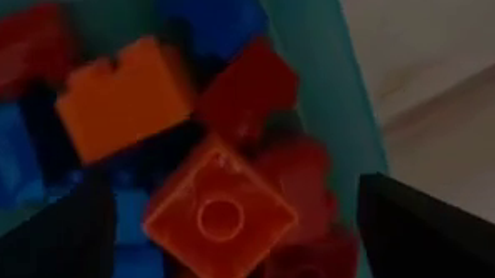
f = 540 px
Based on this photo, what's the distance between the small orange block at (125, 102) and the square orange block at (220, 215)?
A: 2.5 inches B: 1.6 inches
B: 1.6 inches
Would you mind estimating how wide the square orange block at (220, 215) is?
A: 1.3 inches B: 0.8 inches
A: 1.3 inches
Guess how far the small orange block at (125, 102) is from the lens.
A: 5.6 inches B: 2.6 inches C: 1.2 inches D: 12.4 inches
A: 5.6 inches
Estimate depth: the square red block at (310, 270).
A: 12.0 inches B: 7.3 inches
B: 7.3 inches
